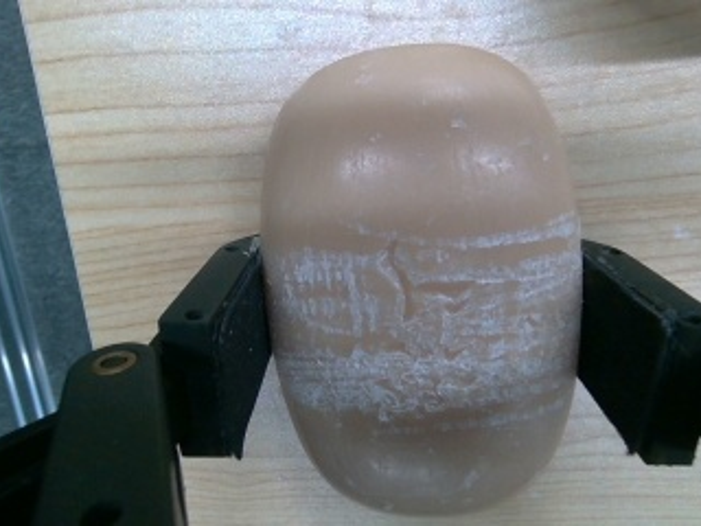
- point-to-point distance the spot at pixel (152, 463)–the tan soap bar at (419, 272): 4.0 cm
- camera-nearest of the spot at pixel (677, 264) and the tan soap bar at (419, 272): The tan soap bar at (419, 272)
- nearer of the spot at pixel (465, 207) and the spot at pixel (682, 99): The spot at pixel (465, 207)
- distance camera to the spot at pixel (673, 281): 9.8 cm
